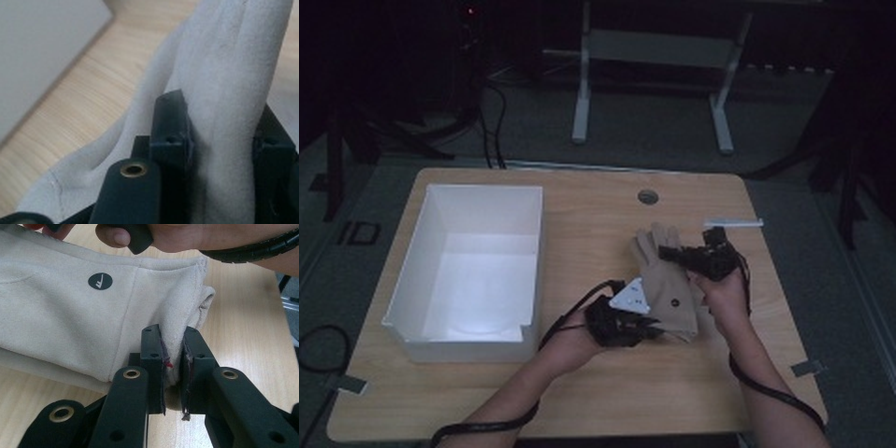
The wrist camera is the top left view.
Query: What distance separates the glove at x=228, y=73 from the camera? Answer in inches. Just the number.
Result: 3.2
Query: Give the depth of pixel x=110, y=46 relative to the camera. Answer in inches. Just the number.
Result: 12.4
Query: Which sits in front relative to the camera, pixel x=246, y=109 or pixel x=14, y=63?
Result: pixel x=246, y=109
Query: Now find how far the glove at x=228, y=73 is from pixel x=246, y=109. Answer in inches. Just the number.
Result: 0.4
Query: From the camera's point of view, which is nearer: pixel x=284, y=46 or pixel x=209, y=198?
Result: pixel x=209, y=198
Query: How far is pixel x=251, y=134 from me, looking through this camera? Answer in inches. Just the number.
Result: 3.2
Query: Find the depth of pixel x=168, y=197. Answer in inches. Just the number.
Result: 3.2
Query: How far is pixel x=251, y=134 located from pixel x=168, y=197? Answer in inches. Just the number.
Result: 1.0
